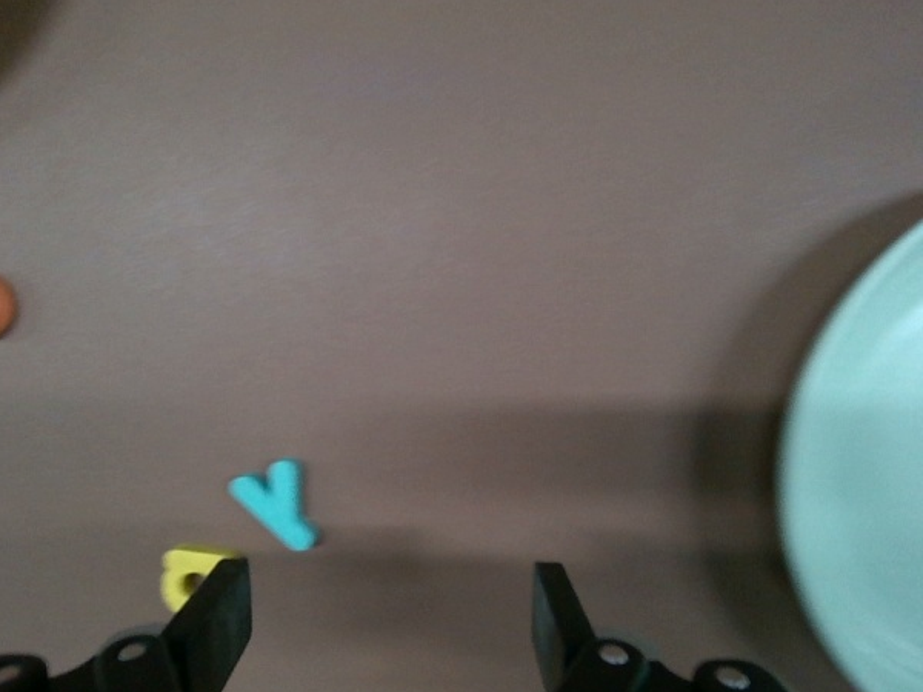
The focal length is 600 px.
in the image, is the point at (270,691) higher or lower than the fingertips In the image, the point at (270,691) appears lower than the fingertips.
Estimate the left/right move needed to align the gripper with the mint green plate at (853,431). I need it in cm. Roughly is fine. Around 15cm to the right.
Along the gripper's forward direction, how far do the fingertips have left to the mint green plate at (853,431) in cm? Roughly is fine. I'd say 4cm.
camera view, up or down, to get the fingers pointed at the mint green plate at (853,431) It's up.
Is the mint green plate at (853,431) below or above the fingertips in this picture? The mint green plate at (853,431) appears above the fingertips in the picture.
